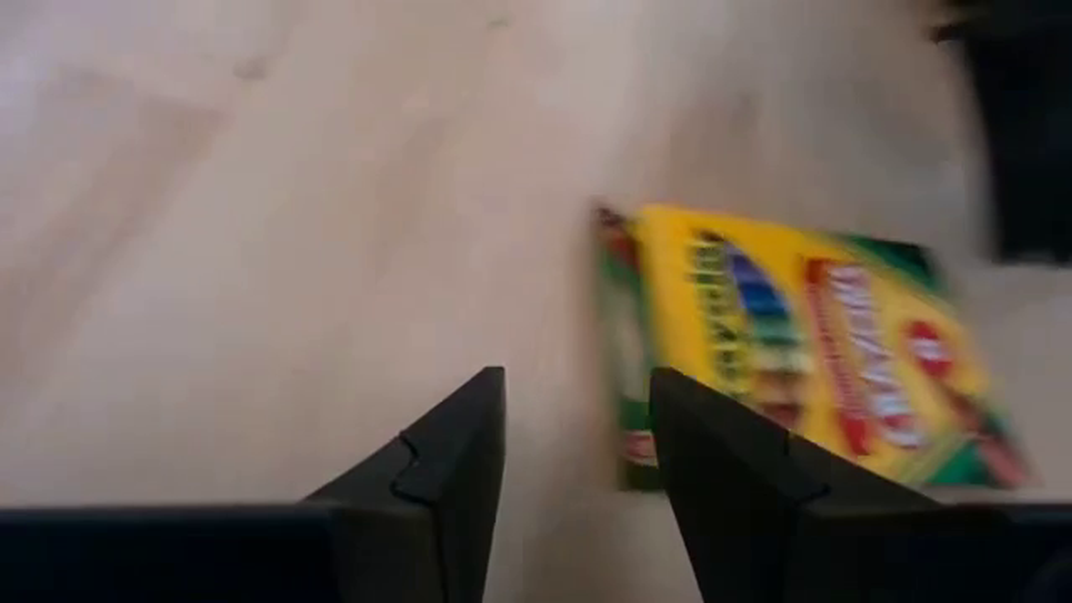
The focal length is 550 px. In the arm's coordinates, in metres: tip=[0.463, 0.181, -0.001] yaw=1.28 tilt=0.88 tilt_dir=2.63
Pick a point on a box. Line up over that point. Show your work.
Box: at (796, 359)
Where the gripper would land: (567, 407)
Gap right in the image ≈ 0.055 m
Gap up in the image ≈ 0.014 m
Image right, in the arm's axes = (cos(yaw), sin(yaw)) = (cos(1.28), sin(1.28)) = (0.287, 0.958)
Image up, in the arm's axes = (-sin(yaw), cos(yaw)) = (-0.958, 0.287)
Move = gap right * image right + gap up * image up = 0.055 * (0.287, 0.958) + 0.014 * (-0.958, 0.287) = (0.002, 0.057) m
New position = tip + move = (0.463, 0.181) + (0.002, 0.057) = (0.465, 0.238) m
Length of the move = sqrt(0.002^2 + 0.057^2) = 0.057 m
Lined up before moving (within 0.02 m)? 0.057 >= 0.02, so no
